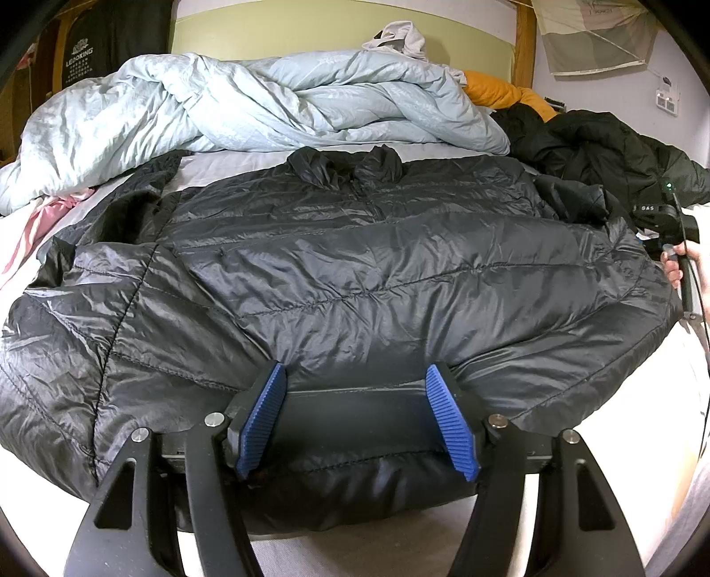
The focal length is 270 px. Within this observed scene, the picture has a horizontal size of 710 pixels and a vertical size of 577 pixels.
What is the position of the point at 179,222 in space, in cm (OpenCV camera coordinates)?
(-16.3, -7.0, 21.3)

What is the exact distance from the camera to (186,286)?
0.133 m

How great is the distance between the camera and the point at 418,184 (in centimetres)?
30.5

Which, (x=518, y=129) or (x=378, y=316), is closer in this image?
(x=378, y=316)

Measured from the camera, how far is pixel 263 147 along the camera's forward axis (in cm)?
50.2

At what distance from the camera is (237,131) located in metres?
0.468

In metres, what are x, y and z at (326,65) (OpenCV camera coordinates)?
(-0.062, -0.545, 0.474)

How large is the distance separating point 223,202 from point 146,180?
24.6 centimetres

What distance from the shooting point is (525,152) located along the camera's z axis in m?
0.540

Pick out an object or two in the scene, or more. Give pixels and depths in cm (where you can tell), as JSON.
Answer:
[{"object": "headboard", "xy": [284, 26]}, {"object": "dark grey quilted jacket", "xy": [355, 275], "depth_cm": 14.1}, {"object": "orange cloth", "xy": [496, 90], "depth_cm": 69.6}, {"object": "pale blue duvet", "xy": [249, 106], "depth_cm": 42.8}]

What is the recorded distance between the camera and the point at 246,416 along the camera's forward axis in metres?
0.073

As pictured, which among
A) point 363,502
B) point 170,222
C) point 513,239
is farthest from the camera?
point 170,222

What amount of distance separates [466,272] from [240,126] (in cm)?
55.6

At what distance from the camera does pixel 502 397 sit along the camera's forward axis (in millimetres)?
105

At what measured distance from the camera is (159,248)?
142mm

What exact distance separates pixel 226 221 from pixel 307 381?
0.165m

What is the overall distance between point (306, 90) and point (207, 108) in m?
0.239
